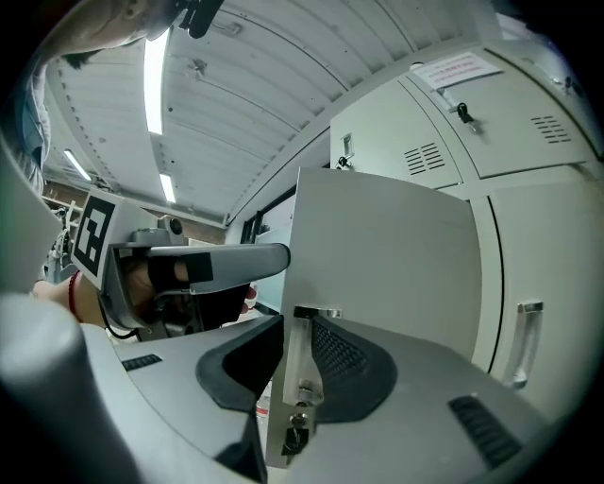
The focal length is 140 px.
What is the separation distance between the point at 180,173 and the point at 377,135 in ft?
10.598

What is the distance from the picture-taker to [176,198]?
9.701 ft

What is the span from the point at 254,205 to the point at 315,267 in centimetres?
285.5

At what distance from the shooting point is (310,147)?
1.324 m

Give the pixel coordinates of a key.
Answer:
(295, 439)

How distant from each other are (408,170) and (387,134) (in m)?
0.128

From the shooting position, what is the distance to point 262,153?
69.50 inches

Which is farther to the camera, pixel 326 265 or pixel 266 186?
pixel 266 186

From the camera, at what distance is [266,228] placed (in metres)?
2.587

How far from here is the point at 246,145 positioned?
1.617 m

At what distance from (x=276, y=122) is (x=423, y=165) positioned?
1721 millimetres

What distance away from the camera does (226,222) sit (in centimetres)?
395.3

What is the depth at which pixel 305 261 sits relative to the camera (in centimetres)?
12.5

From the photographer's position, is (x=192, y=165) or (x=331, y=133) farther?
(x=192, y=165)

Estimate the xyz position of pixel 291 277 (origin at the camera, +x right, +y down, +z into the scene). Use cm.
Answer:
(-0.7, 2.8, 12.3)

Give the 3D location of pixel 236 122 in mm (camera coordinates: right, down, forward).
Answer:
(-726, -1430, 1277)

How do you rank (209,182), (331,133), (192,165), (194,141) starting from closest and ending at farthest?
1. (331,133)
2. (194,141)
3. (192,165)
4. (209,182)

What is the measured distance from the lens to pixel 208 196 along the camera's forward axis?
9.455ft
